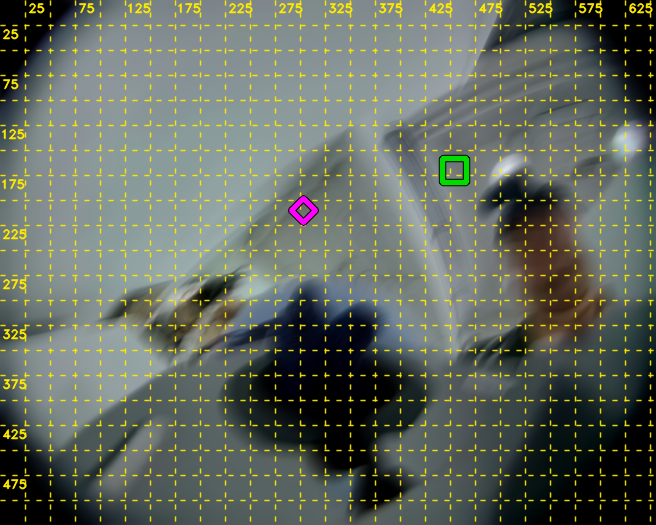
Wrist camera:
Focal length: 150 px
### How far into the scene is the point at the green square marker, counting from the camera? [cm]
The z-distance from the camera to the point at the green square marker is 219.0 cm.

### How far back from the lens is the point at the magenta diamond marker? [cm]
The point at the magenta diamond marker lies at roughly 248.5 cm from the camera.

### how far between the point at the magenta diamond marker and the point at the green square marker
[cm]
The actual distance between the point at the magenta diamond marker and the point at the green square marker is close to 299.0 cm.

